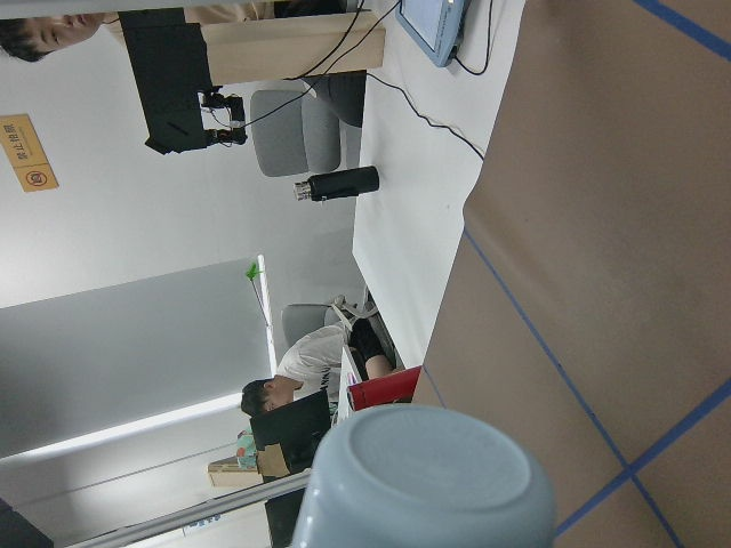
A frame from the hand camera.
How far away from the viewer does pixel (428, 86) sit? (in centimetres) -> 104.9
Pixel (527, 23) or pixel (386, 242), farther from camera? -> pixel (386, 242)
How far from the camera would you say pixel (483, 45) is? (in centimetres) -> 84.2
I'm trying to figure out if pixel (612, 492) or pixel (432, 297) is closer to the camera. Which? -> pixel (612, 492)
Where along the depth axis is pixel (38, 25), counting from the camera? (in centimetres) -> 130.6
